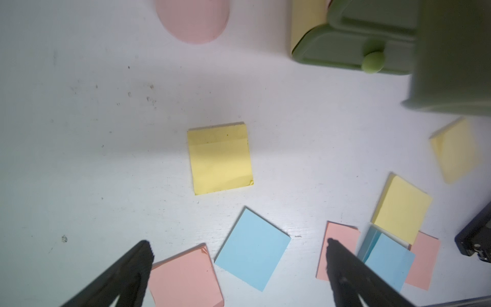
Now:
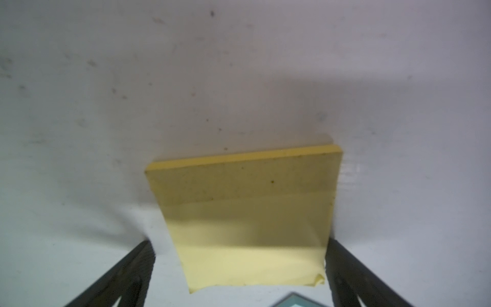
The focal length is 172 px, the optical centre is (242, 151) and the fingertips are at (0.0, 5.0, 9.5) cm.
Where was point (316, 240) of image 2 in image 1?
[246, 158]
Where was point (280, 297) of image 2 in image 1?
[240, 211]
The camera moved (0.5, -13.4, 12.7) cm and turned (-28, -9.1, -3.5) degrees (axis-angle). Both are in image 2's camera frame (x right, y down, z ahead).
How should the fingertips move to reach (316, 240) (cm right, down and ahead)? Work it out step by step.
Same point in image 1: (246, 158)
Lens distortion: small
With the camera's turn undone = (246, 158) rotated by (28, 9.1, 3.5) degrees = (279, 69)
Disparity in y = 69 - 240 = -171 px
Pixels from centre = 69 - 151 = -82 px
Depth = (focal length × move down - pixels from centre × move ahead) / disparity = (172 × (-13.4) - (-82) × 12.7) / (-171) = (-2304.8 - (-1041.4)) / (-171) = -1263.4 / (-171) = 7.4 cm
Right of the camera ≈ 3.2 cm
Down from the camera ≈ 3.6 cm
Offset = (right, down, depth) - fingertips = (3.2, 3.6, 7.4) - (0.0, 5.0, 9.5) = (3.2, -1.4, -2.1) cm
Between the fingers? no
